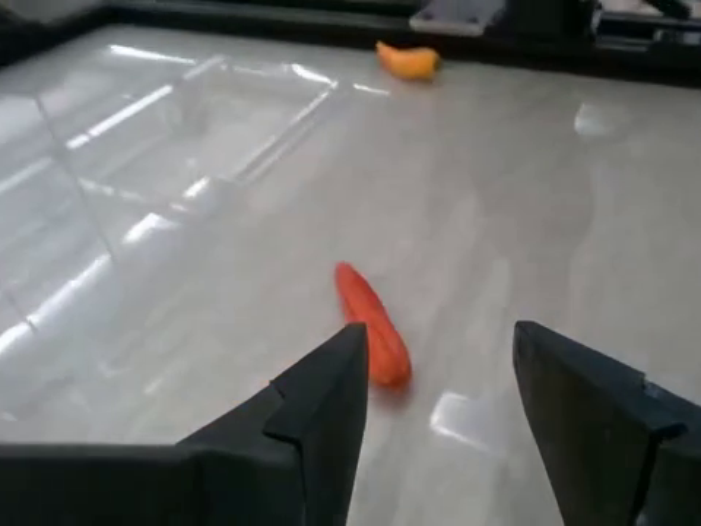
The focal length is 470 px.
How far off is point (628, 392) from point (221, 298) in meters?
0.139

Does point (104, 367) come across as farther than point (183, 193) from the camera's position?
No

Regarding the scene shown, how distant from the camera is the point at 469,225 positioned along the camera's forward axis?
0.188m

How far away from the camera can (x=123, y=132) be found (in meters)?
0.283

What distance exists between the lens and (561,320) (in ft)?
0.487

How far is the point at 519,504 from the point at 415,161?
16.0cm

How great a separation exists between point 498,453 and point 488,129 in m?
0.176

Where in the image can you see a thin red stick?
(370, 329)

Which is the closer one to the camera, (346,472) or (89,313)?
(346,472)

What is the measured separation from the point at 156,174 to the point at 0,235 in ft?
0.227

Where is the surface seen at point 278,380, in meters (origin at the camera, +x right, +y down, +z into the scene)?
(-0.011, 0.019, 0.077)

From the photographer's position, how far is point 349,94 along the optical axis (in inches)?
11.47

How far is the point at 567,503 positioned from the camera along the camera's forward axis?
0.076 meters

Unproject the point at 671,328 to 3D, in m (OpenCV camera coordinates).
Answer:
(0.102, 0.021, 0.141)

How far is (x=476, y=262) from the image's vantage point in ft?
0.567

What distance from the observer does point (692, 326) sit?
140 millimetres

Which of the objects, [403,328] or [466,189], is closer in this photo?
[403,328]

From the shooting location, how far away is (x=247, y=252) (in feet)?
0.631
